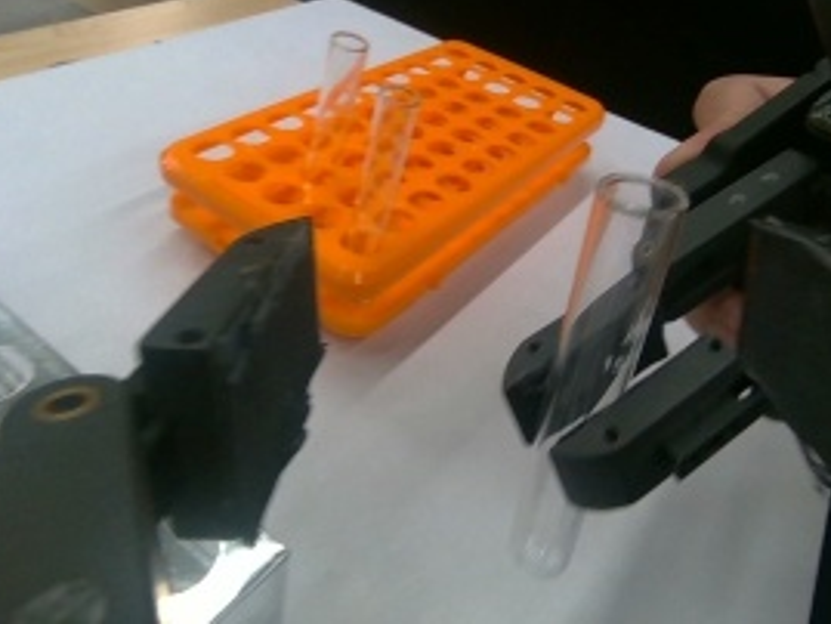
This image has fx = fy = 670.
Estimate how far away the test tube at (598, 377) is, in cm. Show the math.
Real size ≈ 1.4 cm
Opposite edges: (553, 365), (628, 385)
Apparent size = √((628 - 553)² + (385 - 365)²) = 78 px
Distance from the camera = focal length · real size / apparent size = 670 · 1.4 / 78 = 12.0 cm
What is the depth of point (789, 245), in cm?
8.9
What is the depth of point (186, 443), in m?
0.069
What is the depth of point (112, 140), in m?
0.381
